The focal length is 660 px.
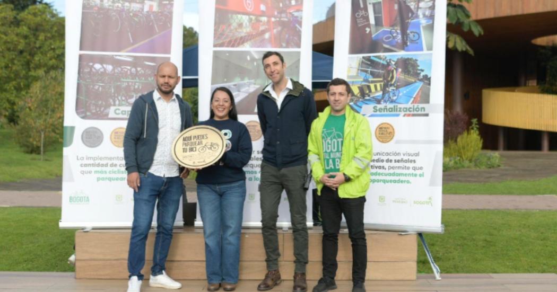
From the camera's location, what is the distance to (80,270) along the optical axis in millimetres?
5887

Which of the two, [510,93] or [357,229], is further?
[510,93]

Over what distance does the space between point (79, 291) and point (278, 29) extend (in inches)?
113

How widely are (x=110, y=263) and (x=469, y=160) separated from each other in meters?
15.3

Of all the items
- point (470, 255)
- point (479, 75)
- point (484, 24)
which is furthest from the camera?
point (479, 75)

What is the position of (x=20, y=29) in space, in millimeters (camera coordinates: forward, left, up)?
(32250, 12519, 5673)

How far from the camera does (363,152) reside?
16.9 ft

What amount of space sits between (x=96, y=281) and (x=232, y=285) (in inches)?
49.1

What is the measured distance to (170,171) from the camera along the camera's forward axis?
533 centimetres

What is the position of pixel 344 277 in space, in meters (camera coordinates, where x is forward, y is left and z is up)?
(5.86, -0.58, -1.16)

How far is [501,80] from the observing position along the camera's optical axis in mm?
36438

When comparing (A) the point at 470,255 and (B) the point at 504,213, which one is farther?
(B) the point at 504,213

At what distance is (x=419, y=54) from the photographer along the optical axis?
19.2 ft

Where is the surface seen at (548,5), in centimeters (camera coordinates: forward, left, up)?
(2330, -947, 494)

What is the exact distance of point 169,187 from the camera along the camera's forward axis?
17.7 ft

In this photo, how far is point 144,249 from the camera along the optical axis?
5340 mm

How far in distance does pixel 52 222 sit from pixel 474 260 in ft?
19.7

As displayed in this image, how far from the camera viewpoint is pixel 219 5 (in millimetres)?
6168

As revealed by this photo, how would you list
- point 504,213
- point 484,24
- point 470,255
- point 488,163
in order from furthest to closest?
point 484,24, point 488,163, point 504,213, point 470,255

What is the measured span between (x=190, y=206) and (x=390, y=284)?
6.62ft

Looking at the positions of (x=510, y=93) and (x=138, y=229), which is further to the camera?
(x=510, y=93)

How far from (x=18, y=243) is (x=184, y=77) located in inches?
121

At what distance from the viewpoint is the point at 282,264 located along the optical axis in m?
5.84
